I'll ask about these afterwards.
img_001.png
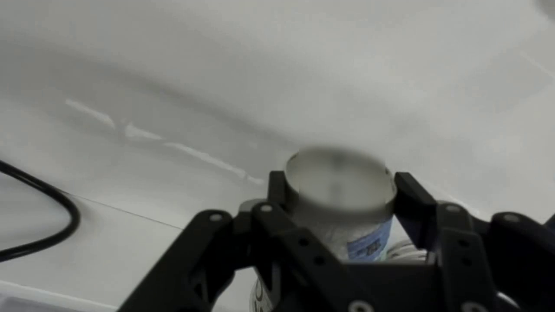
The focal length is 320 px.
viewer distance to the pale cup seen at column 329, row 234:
15 cm
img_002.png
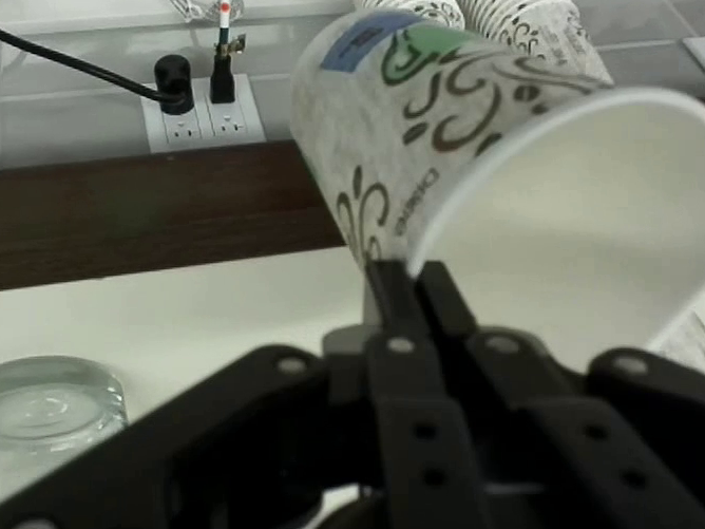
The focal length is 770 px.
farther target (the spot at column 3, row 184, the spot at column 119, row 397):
the spot at column 119, row 397
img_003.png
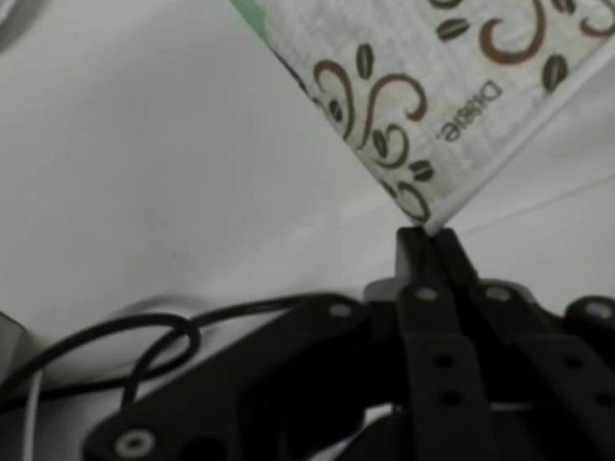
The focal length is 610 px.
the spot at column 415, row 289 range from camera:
13 cm
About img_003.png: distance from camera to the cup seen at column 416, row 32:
15 cm
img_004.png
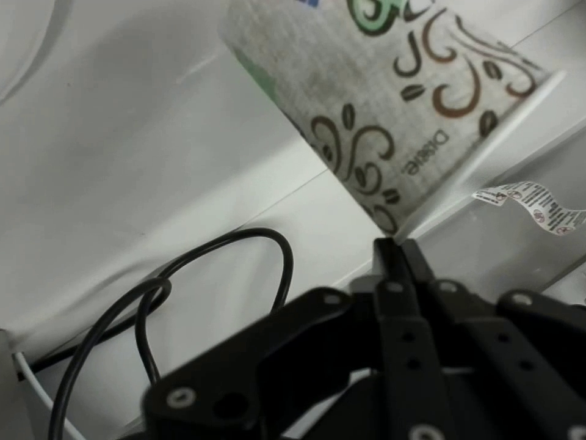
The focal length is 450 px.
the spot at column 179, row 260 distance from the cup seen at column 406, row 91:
33 cm
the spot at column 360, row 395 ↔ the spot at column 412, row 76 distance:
10 cm
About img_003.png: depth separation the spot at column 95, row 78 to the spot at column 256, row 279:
12 cm
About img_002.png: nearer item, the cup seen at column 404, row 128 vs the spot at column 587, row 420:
the spot at column 587, row 420
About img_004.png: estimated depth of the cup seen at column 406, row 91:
14 cm
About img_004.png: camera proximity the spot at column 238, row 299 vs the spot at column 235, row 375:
the spot at column 235, row 375
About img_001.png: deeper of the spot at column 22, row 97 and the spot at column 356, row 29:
the spot at column 22, row 97
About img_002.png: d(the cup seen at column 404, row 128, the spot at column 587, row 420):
10 cm
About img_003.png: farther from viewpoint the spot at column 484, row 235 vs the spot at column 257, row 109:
the spot at column 484, row 235
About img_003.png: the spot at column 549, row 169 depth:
37 cm
